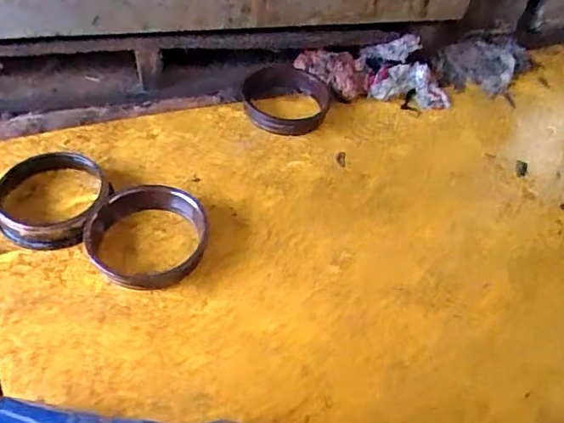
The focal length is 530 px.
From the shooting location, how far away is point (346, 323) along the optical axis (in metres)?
0.733

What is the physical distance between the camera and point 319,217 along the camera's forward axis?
84.1 centimetres

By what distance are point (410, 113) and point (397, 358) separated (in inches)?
20.22

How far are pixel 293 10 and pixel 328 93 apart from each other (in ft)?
0.552

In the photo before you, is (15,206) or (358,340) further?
(15,206)

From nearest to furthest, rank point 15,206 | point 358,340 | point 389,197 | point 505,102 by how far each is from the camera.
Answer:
point 358,340 < point 15,206 < point 389,197 < point 505,102

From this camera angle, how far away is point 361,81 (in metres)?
1.012

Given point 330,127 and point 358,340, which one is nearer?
point 358,340

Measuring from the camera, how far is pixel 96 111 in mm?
933

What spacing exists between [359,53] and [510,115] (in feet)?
1.073

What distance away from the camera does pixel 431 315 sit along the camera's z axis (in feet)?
2.476

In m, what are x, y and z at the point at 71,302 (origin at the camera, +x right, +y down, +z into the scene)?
(-0.279, 0.121, 0.703)

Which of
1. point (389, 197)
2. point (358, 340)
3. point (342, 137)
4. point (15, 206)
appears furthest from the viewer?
point (342, 137)

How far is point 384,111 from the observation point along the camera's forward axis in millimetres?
1024

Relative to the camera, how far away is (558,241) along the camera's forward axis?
87.5 cm

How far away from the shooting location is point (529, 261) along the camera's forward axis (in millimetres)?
840

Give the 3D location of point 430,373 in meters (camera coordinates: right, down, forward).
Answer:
(0.195, 0.213, 0.699)

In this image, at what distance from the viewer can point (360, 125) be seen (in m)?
0.998

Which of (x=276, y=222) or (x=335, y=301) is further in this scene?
(x=276, y=222)

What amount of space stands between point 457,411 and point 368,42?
26.95 inches

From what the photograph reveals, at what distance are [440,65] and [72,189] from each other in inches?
30.64

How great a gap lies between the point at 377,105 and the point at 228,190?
14.33 inches

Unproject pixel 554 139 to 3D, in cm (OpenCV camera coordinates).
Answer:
(52.5, -13.8, 102.2)
